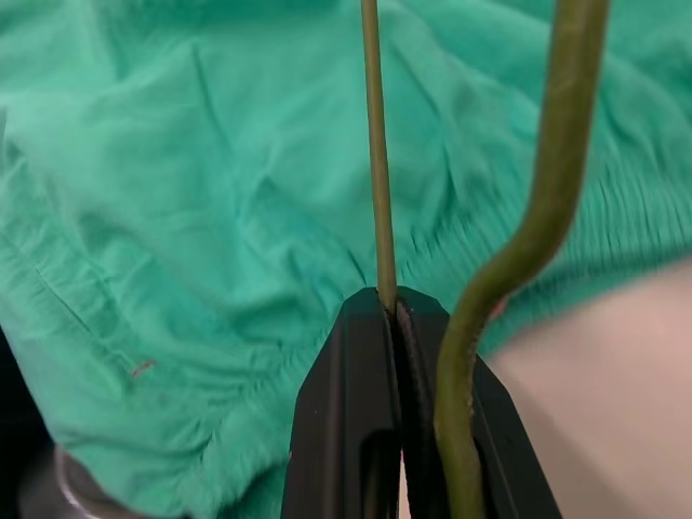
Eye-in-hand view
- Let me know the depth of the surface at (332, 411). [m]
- In camera coordinates, the surface at (332, 411) has a depth of 0.061 meters.
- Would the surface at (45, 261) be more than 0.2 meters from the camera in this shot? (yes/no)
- no
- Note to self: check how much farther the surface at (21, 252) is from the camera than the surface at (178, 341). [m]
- In this image, the surface at (21, 252) is behind the surface at (178, 341) by roughly 0.025 meters.
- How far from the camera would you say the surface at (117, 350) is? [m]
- The picture puts the surface at (117, 350) at a depth of 0.124 meters.
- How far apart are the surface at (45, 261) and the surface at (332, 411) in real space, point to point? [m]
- The distance separating the surface at (45, 261) and the surface at (332, 411) is roughly 0.129 meters.
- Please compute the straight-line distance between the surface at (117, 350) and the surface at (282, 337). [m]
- As the crow flies, the surface at (117, 350) to the surface at (282, 337) is 0.051 meters.
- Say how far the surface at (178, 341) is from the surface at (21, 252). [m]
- From the surface at (178, 341) to the surface at (21, 252) it is 0.074 meters.
